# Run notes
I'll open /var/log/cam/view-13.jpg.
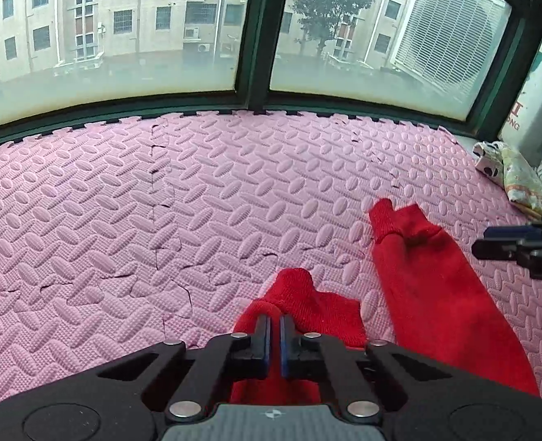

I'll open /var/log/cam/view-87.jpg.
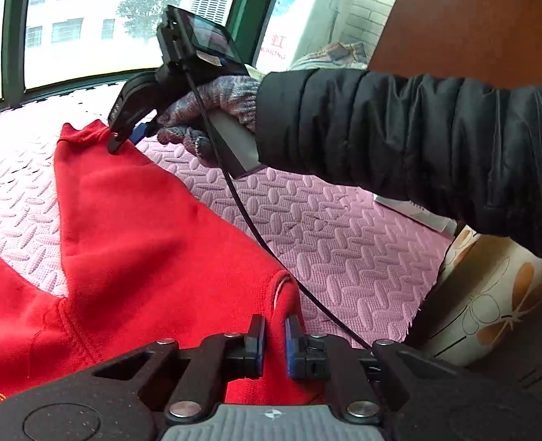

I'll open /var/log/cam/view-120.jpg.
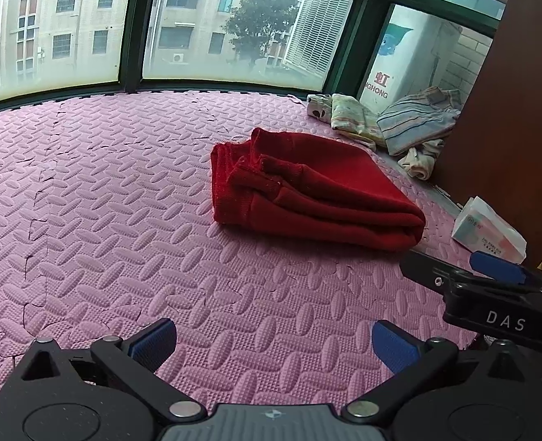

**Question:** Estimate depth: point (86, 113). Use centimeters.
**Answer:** Around 48.0 cm.

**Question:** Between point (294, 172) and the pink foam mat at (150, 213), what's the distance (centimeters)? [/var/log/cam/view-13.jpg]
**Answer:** Around 17.1 cm.

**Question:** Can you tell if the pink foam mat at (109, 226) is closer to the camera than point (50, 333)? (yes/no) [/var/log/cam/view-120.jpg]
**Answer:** no

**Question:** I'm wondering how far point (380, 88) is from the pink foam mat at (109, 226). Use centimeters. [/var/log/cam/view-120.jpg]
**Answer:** I'd say 110.7 cm.

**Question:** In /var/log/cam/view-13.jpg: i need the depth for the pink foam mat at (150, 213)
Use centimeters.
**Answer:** About 27.6 cm.

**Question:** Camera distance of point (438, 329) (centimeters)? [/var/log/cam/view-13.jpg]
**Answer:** 21.0 cm.

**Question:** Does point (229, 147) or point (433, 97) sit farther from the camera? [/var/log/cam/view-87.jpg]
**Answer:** That would be point (229, 147).

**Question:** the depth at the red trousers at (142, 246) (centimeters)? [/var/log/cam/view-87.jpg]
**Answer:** About 23.9 cm.

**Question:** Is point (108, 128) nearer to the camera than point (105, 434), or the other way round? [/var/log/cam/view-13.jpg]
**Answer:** Point (105, 434), I think.

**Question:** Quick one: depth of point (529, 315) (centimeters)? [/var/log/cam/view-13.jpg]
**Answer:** It's 25.2 cm away.

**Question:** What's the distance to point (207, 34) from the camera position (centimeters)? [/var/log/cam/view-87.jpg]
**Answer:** 27.1 cm.

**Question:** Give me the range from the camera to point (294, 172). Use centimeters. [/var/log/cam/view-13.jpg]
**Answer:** Somewhere near 35.6 cm.

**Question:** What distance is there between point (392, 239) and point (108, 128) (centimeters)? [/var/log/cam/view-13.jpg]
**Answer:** About 39.4 cm.

